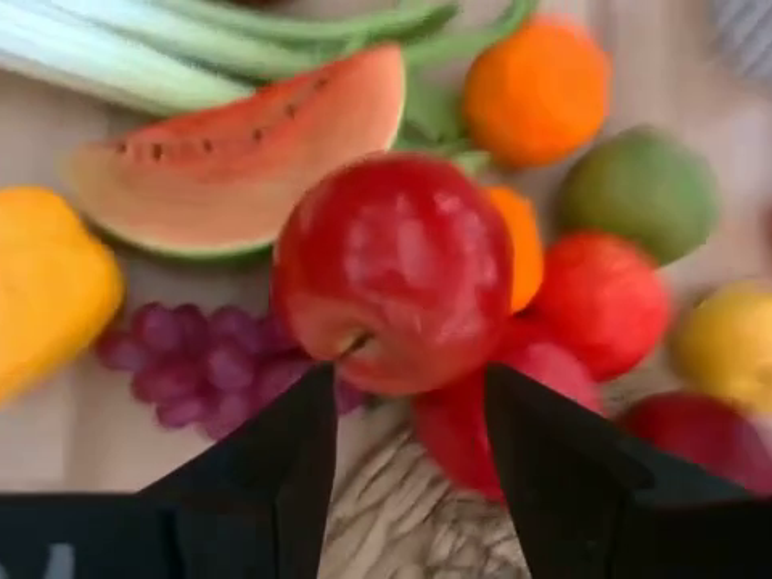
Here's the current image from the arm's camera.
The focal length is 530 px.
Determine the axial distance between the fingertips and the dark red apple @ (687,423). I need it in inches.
Around 4.8 in forward.
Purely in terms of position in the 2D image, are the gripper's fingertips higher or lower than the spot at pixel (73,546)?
In the 2D image, the gripper's fingertips appear higher than the spot at pixel (73,546).
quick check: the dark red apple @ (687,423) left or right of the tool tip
Pretty sure it's right.
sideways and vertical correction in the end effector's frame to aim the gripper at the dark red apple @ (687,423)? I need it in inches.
It's 5.8 in right and 3.7 in down in the gripper's frame.
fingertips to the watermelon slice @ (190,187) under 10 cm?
no
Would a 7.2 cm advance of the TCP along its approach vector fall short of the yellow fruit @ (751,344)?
yes
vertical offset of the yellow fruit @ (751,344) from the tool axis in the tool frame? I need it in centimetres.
In gripper coordinates, the vertical correction needed to align with the yellow fruit @ (751,344) is 7.5 cm down.
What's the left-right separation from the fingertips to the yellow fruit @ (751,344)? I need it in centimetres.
Should be 20.5 cm right.
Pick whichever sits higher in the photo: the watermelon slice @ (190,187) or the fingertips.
The watermelon slice @ (190,187) is higher in the photo.
